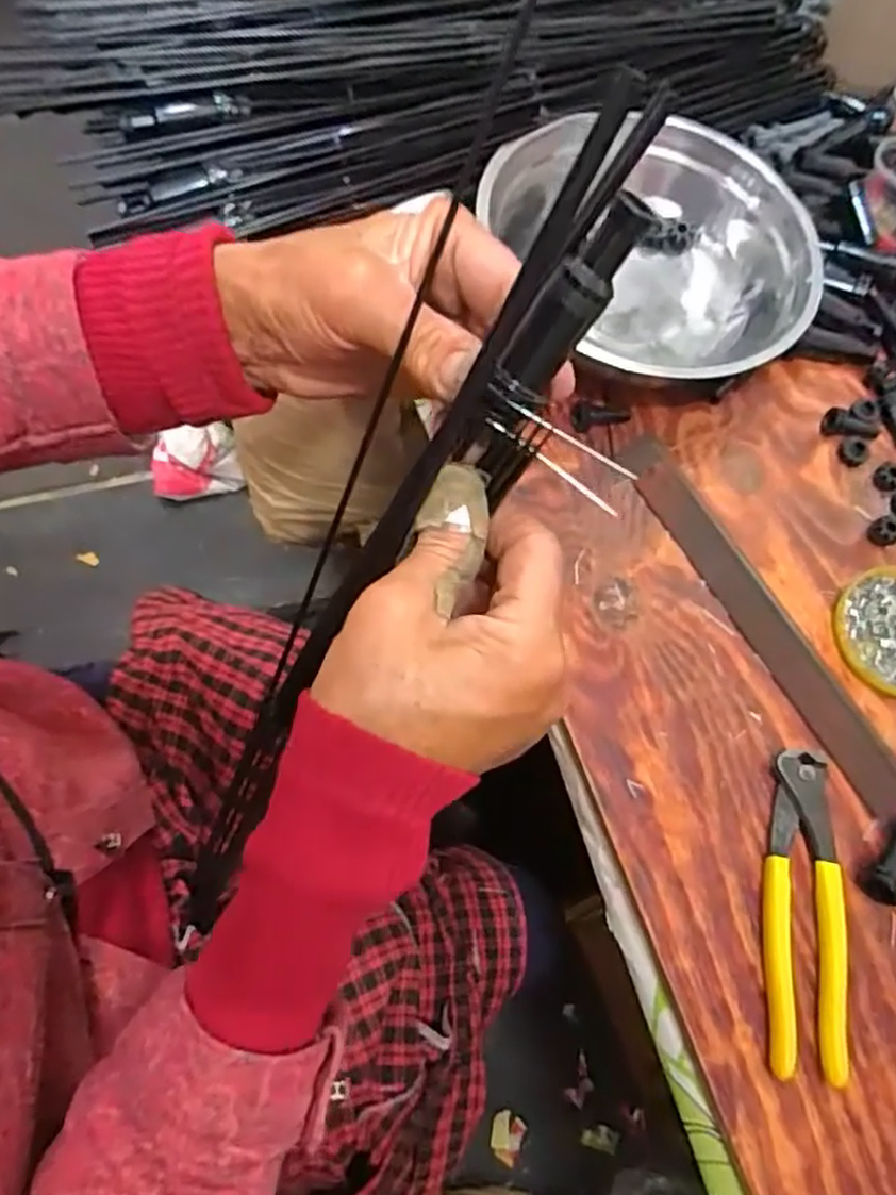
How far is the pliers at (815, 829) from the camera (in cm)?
40.4
